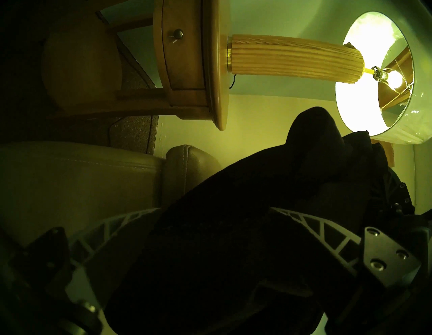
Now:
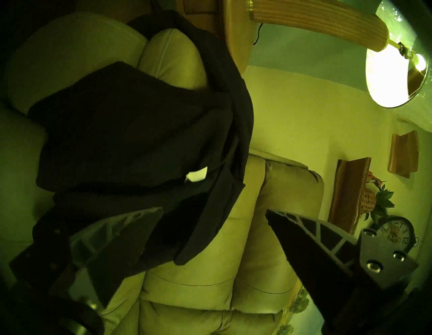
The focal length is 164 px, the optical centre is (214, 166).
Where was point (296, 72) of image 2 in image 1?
[266, 95]
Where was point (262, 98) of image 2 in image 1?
[238, 124]
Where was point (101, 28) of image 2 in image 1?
[119, 172]
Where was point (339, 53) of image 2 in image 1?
hidden
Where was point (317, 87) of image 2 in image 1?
[287, 106]
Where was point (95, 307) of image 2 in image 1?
on the gripper
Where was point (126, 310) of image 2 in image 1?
out of view
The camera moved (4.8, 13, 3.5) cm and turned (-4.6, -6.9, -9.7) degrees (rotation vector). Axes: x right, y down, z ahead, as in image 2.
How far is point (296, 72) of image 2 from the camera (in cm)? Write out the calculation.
Match in image 1: (266, 95)
Lens distortion: too large to triangulate
Depth ~ 119.1 cm
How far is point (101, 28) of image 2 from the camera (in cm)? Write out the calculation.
Match in image 1: (119, 172)
Lens distortion: too large to triangulate
Depth ~ 14.2 cm
